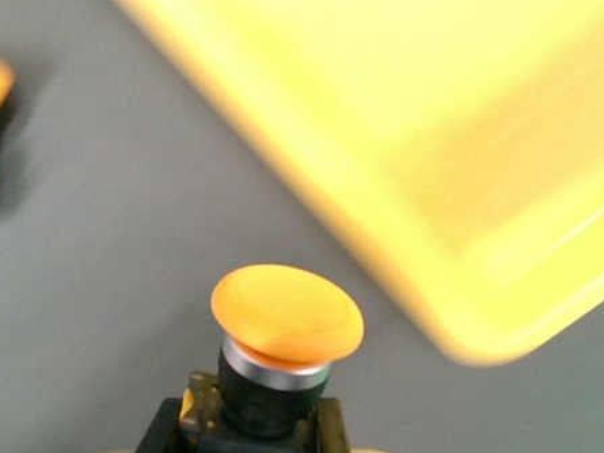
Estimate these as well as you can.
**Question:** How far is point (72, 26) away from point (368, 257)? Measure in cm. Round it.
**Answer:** 18

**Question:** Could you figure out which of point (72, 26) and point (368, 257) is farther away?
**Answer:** point (368, 257)

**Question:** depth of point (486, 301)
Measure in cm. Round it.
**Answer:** 29

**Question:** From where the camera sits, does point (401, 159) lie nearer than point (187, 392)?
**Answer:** no

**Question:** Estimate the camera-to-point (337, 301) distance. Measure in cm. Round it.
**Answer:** 14

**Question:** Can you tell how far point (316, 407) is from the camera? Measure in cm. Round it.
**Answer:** 15

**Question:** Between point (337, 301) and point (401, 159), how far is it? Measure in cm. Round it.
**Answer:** 14

